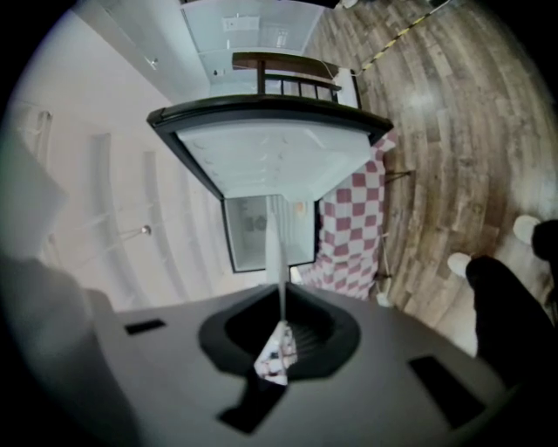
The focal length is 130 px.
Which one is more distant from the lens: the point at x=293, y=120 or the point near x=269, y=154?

point near x=269, y=154

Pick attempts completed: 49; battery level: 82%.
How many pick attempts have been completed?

49 pick attempts

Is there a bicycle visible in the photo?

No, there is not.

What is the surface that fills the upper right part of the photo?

A wood-look floor

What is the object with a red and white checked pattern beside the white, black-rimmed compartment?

It appears to be a checked tablecloth.

